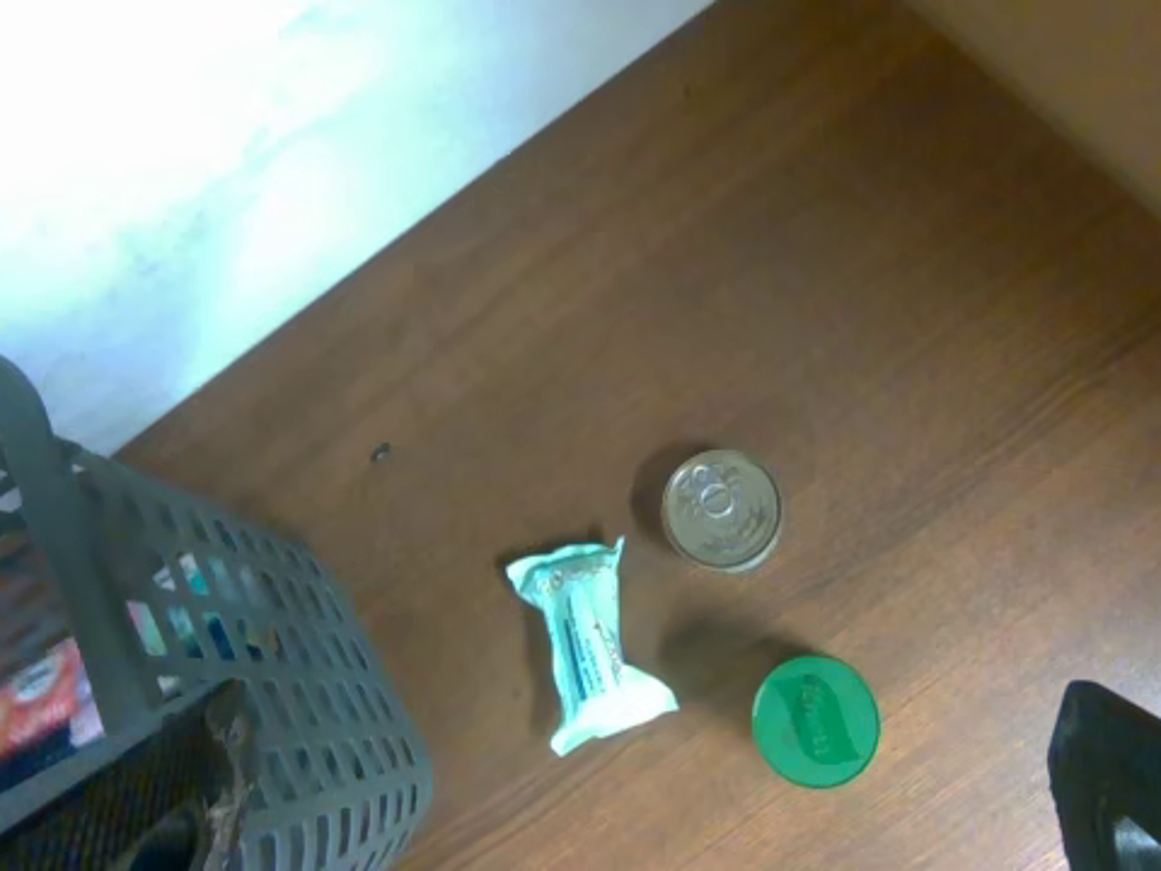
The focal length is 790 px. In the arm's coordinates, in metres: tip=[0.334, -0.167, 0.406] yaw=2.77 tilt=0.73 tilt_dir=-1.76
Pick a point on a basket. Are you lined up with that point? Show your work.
Basket: pixel (54, 548)
Where the gripper would land if lowered vertically: (767, 677)
Offset right in the image ≈ -0.247 m
Offset up in the image ≈ 0.045 m
Image right, in the arm's axes = (cos(yaw), sin(yaw)) = (cos(2.77), sin(2.77)) = (-0.932, 0.363)
Image up, in the arm's axes = (-sin(yaw), cos(yaw)) = (-0.363, -0.932)
Move = offset right * image right + offset up * image up = -0.247 * (-0.932, 0.363) + 0.045 * (-0.363, -0.932) = (0.214, -0.132) m
Target = tip + move = (0.334, -0.167) + (0.214, -0.132) = (0.548, -0.299) m
Distance to move = sqrt(0.214^2 + (-0.132)^2) = 0.251 m
Lined up (within 0.02 m)? 0.251 >= 0.02, so no
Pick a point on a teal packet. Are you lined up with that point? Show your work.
Teal packet: pixel (613, 698)
Where the gripper would land if lowered vertically: (767, 677)
Offset right in the image ≈ -0.091 m
Offset up in the image ≈ -0.013 m
Image right, in the arm's axes = (cos(yaw), sin(yaw)) = (cos(2.77), sin(2.77)) = (-0.932, 0.363)
Image up, in the arm's axes = (-sin(yaw), cos(yaw)) = (-0.363, -0.932)
Move = offset right * image right + offset up * image up = -0.091 * (-0.932, 0.363) + (-0.013) * (-0.363, -0.932) = (0.090, -0.021) m
Target = tip + move = (0.334, -0.167) + (0.090, -0.021) = (0.424, -0.188) m
Distance to move = sqrt(0.090^2 + (-0.021)^2) = 0.092 m
Lined up (within 0.02 m)? 0.092 >= 0.02, so no
